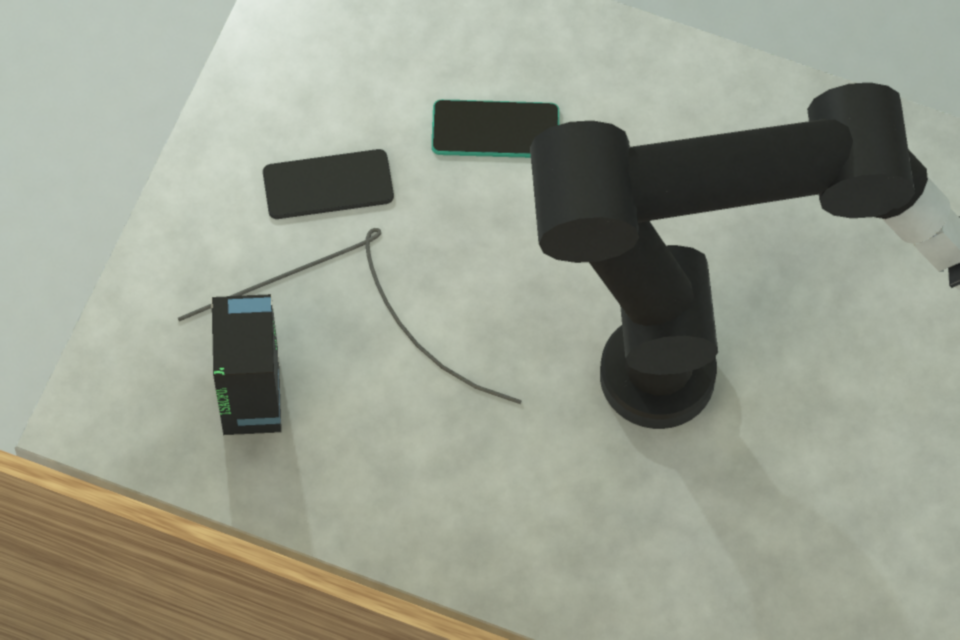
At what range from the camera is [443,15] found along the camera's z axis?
370.3 centimetres

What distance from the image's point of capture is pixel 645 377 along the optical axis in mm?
3424

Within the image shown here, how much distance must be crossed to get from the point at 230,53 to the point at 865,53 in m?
1.172

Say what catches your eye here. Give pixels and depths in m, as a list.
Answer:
- phone (489,127): 3.630 m

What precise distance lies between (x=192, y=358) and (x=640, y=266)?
602mm

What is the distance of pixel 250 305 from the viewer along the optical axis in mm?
3358

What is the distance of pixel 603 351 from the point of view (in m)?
3.482

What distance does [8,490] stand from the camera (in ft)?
9.884

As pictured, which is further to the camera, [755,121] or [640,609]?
[755,121]

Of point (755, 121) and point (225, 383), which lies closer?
point (225, 383)

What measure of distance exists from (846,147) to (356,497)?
681 mm

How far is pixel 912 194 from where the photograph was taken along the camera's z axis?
3219 millimetres

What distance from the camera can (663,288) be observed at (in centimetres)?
323.1

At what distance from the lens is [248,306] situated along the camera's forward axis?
3.358 meters

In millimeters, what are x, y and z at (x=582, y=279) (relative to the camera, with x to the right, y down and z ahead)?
(117, -46, 3556)

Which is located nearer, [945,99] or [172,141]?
[172,141]

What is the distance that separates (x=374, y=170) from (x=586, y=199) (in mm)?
625

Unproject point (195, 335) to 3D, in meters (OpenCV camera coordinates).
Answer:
(-0.322, 0.018, 3.522)
